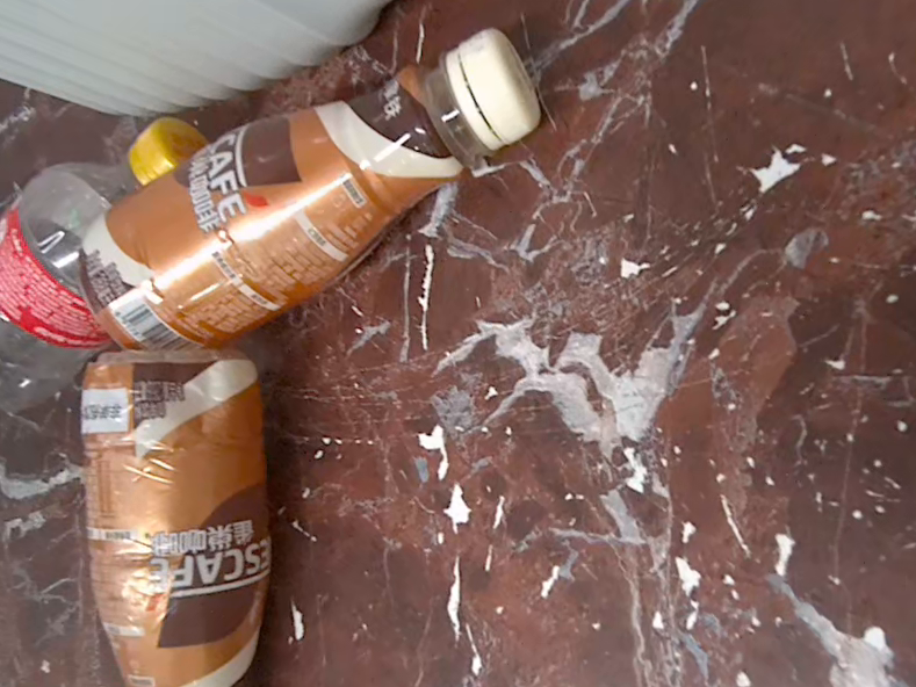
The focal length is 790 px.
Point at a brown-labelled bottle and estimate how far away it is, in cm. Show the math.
Position in the image: (273, 209)
Endpoints: (98, 321), (519, 59)
Size in the image = sqrt((519 - 98)^2 + (321 - 59)^2) = 496 px
True size: about 16.4 cm
Depth = focal length * true size / size in the image = 790 * 16.4 / 496 = 26.1 cm
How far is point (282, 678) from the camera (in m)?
0.29
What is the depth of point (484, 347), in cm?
26.5
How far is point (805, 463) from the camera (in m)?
0.21
